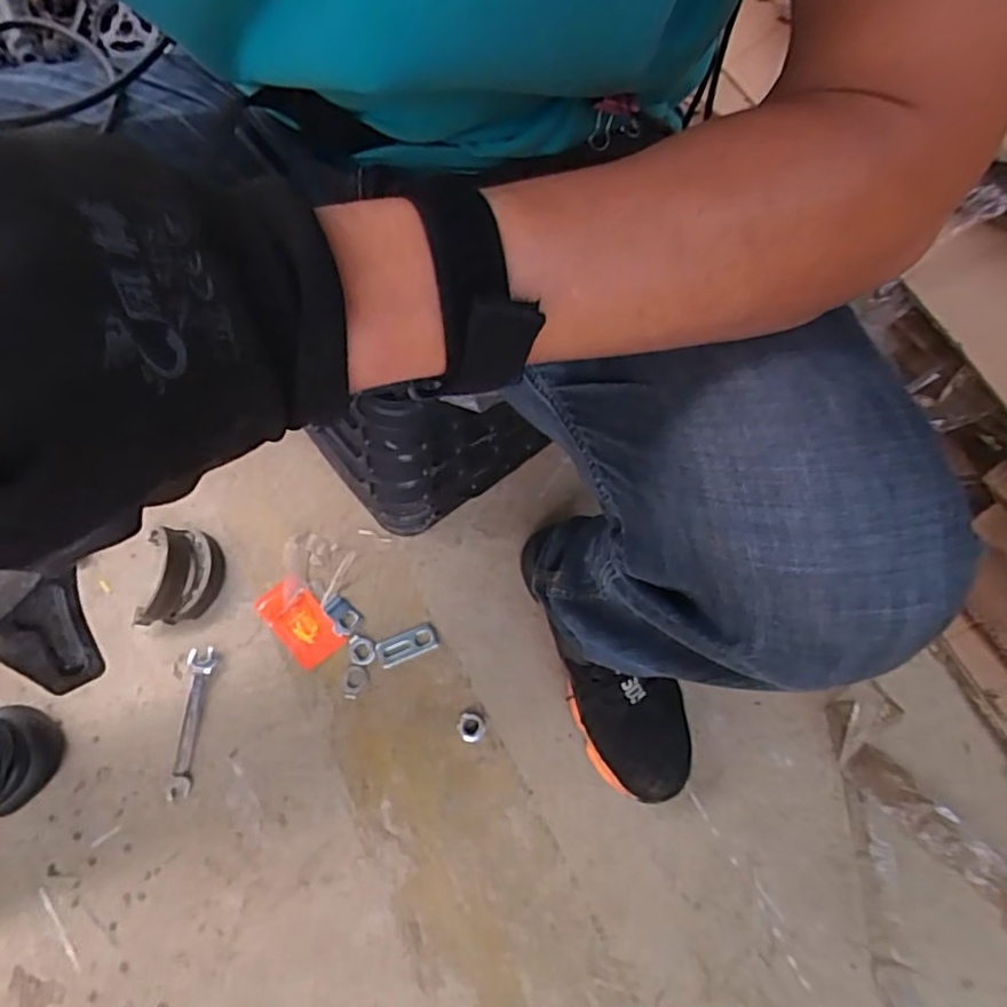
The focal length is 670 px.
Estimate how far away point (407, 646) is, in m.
0.66
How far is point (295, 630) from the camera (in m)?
0.67
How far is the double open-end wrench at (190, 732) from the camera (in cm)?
63.5
